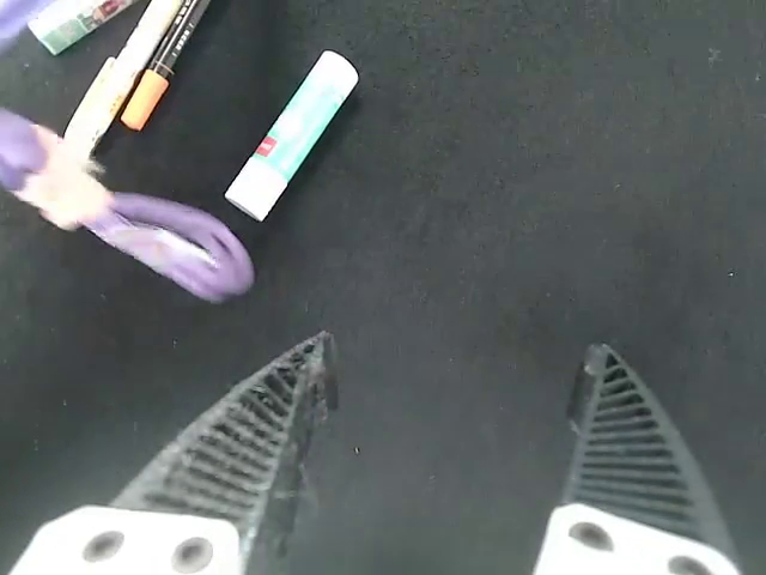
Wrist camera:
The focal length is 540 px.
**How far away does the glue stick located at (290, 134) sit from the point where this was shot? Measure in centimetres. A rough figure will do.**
roughly 23 centimetres

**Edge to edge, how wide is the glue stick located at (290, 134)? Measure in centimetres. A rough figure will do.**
roughly 2 centimetres

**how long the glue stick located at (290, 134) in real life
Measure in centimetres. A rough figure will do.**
roughly 8 centimetres

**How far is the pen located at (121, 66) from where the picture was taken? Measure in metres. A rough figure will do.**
roughly 0.24 metres

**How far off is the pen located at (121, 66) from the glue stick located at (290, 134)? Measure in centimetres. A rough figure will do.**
roughly 8 centimetres

